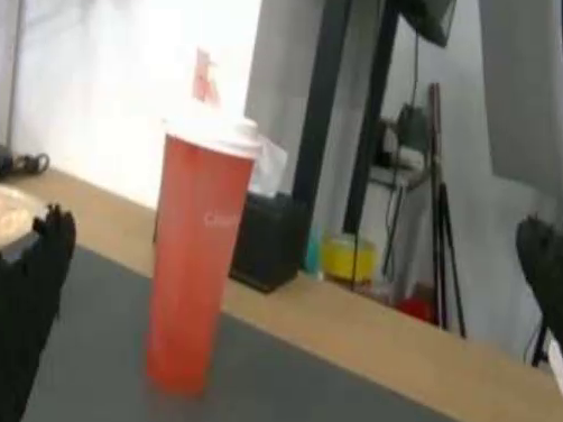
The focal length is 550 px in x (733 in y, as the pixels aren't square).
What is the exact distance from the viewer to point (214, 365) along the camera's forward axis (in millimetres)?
574

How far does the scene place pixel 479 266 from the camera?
9.355ft

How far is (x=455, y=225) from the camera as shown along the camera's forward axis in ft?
9.453

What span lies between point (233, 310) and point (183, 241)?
0.912ft

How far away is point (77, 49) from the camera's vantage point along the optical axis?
3.447 feet

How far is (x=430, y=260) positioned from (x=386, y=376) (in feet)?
7.776

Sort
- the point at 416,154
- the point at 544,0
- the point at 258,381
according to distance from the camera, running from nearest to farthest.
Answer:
the point at 258,381 → the point at 544,0 → the point at 416,154

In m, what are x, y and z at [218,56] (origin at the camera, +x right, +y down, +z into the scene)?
(-0.112, -0.201, 0.947)

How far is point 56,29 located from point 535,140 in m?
1.392

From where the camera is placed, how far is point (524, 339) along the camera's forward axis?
2.798m

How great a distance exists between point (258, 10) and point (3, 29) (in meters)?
0.546

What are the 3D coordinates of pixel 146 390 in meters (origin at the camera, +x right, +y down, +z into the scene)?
(-0.128, 0.126, 0.501)

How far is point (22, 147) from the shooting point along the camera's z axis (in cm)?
112.1

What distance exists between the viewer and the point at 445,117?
2849 millimetres

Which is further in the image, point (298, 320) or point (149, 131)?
point (149, 131)

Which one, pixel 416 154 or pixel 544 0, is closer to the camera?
pixel 544 0

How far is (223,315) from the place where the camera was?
682 mm

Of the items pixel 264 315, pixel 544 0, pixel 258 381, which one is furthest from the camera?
pixel 544 0

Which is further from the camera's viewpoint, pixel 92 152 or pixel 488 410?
pixel 92 152

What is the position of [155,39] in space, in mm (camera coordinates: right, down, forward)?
(-231, -234, 986)

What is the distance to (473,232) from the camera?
2.850m

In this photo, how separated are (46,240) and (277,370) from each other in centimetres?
51.1

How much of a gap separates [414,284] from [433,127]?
69.9 centimetres
